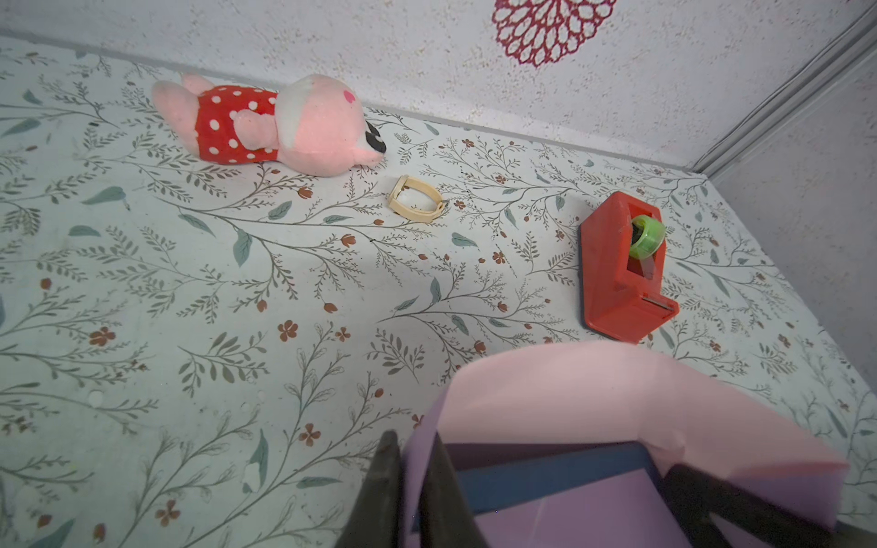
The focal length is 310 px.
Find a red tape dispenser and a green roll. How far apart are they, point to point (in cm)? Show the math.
Red tape dispenser: at (622, 246), depth ≈ 32.4 cm
Green roll: at (650, 231), depth ≈ 32.1 cm
Offset in the image plane ≈ 3.1 cm
Depth offset = 32.4 - 32.1 = 0.3 cm
Straight-line distance = √(offset in the image plane² + depth offset²) = √(3.1² + 0.3²) = 3.1 cm
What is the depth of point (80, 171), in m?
0.289
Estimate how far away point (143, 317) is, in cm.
23.9
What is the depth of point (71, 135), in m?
0.306
